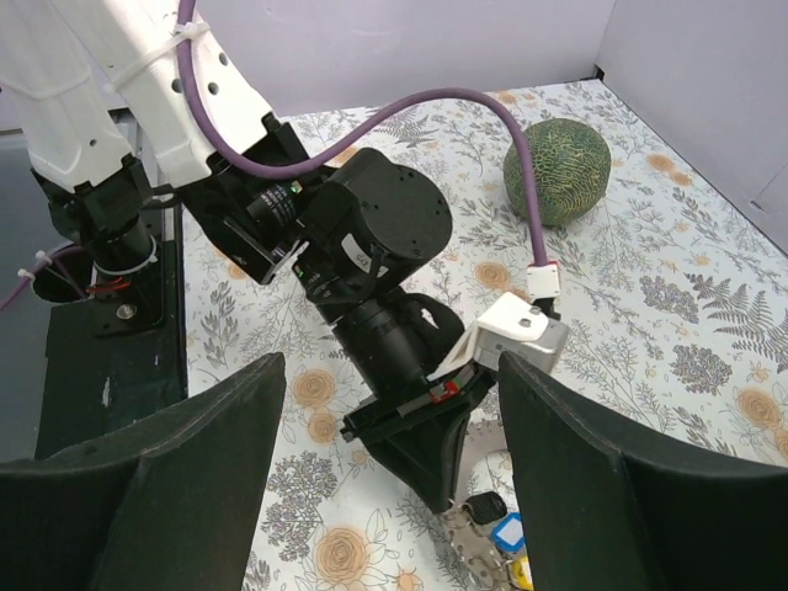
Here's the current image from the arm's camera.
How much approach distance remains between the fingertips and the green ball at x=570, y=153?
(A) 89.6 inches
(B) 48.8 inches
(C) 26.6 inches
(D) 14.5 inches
(D) 14.5 inches
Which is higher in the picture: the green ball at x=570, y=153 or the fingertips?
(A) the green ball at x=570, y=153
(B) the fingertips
(A) the green ball at x=570, y=153
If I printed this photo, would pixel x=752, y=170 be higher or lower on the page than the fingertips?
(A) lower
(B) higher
(B) higher
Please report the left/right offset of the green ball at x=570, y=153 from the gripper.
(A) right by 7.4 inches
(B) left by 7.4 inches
(A) right by 7.4 inches
